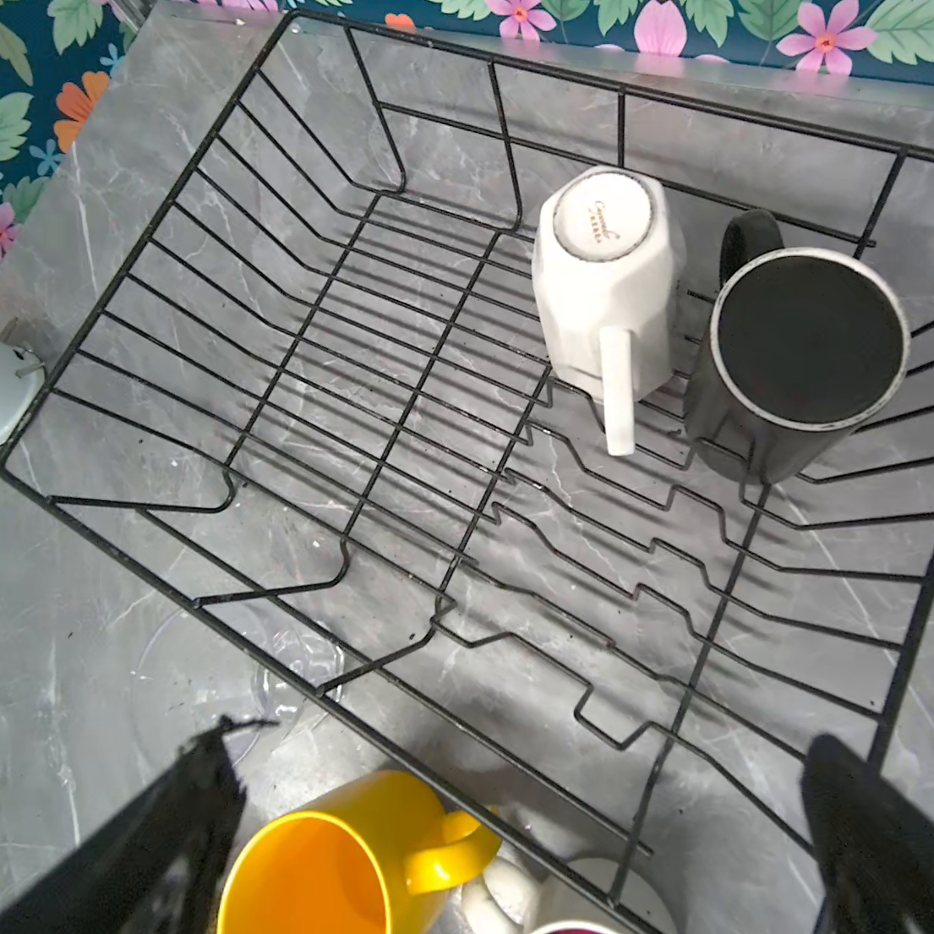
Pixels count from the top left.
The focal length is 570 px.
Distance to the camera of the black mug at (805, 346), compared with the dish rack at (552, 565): closer.
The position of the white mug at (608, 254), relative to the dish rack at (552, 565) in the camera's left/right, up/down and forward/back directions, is 2 centimeters to the right, 15 centimeters up and 10 centimeters back.
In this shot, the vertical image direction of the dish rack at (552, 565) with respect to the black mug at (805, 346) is down.
